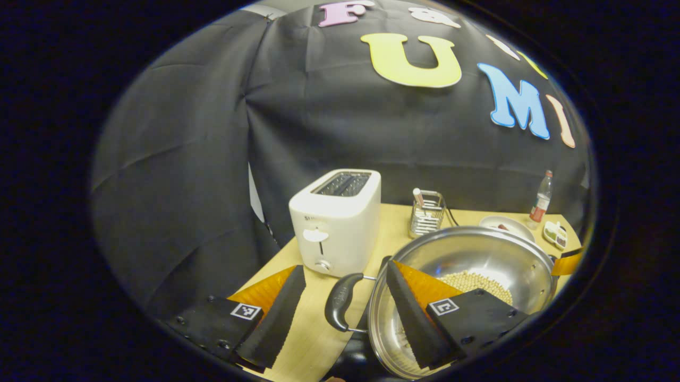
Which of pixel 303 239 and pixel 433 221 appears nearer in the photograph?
pixel 303 239

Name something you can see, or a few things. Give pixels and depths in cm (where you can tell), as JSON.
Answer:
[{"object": "pot", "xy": [478, 254], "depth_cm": 20.1}, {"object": "wire basket", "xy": [426, 220]}, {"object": "white toaster", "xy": [337, 223], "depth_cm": 23.2}]

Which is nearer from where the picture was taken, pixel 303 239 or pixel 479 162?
pixel 303 239

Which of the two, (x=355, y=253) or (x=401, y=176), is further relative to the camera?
(x=401, y=176)

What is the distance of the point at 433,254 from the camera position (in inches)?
8.57

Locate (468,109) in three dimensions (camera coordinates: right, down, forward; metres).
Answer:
(0.407, -0.305, 0.354)

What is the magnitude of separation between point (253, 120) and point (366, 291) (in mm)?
716

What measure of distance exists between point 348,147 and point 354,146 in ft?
0.063

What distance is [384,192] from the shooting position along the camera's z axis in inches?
22.27

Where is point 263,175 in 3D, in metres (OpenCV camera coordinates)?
(-0.313, -0.083, 0.642)

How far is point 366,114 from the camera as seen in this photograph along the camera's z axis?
46.0 cm

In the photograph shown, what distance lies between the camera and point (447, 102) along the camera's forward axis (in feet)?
1.222

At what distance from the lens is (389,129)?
463 millimetres

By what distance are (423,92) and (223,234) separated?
2.843ft

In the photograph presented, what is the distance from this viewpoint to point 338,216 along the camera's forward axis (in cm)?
22.9

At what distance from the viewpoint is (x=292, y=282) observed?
10.4 cm

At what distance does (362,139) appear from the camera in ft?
1.634

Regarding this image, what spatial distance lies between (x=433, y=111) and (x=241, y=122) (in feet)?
2.243
